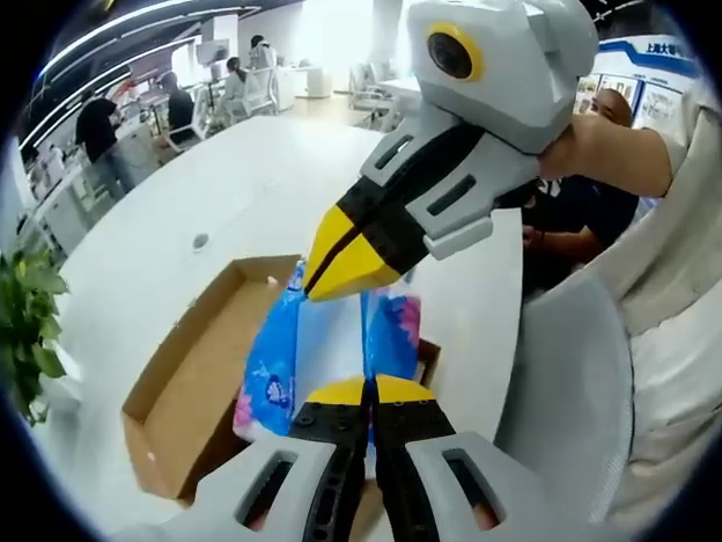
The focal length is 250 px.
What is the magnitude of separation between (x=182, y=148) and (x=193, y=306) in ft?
7.406

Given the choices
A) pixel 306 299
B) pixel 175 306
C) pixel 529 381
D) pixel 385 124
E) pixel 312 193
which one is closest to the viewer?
pixel 306 299

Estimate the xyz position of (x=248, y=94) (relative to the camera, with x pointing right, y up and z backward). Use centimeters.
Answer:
(-131.9, 200.3, -203.7)

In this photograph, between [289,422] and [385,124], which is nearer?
[289,422]

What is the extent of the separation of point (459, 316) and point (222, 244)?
0.437 meters

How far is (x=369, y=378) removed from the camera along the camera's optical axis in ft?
0.382

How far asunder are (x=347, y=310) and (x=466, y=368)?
0.249 m

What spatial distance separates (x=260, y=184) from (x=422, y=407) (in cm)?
59.7

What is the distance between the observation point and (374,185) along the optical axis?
0.119 metres

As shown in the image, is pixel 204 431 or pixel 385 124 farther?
pixel 385 124

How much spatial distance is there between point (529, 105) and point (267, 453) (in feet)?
0.456

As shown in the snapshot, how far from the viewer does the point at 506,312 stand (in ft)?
1.156

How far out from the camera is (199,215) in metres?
0.465

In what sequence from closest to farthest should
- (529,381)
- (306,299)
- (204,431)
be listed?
(306,299) → (204,431) → (529,381)

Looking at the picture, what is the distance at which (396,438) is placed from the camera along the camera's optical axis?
61mm

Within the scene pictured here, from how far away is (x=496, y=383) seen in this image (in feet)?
0.914

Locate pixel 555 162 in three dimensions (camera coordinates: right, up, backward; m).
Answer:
(0.093, 0.052, -0.081)

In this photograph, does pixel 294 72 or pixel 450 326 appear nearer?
pixel 450 326

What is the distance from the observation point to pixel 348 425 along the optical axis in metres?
0.068

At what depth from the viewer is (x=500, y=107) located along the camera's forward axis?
0.218 feet

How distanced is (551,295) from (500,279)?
105 millimetres

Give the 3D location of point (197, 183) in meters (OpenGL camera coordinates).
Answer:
(-0.473, 0.247, -0.555)

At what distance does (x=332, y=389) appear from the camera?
0.092 meters
